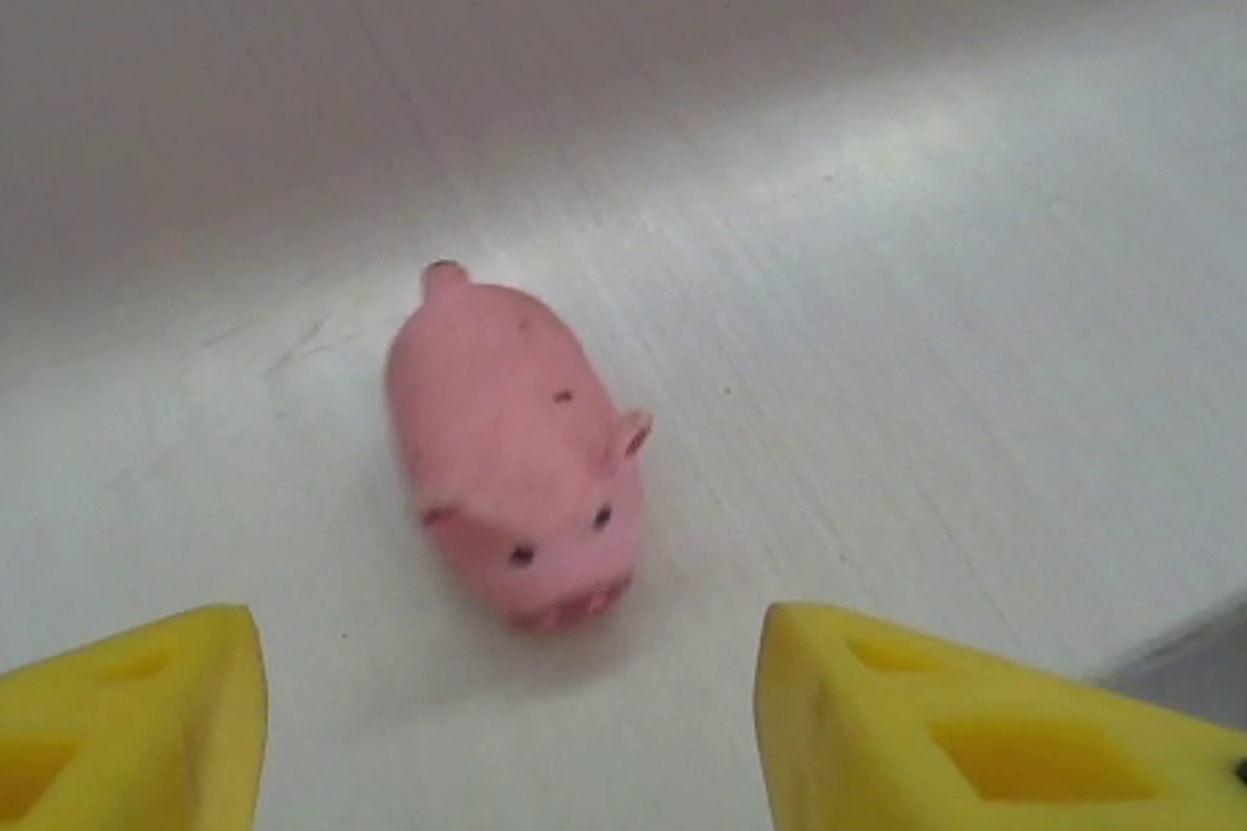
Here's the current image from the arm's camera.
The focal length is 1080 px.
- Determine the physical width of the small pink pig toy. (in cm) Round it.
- 3 cm
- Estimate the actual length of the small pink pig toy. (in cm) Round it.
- 5 cm
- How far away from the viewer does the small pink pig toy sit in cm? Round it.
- 14 cm
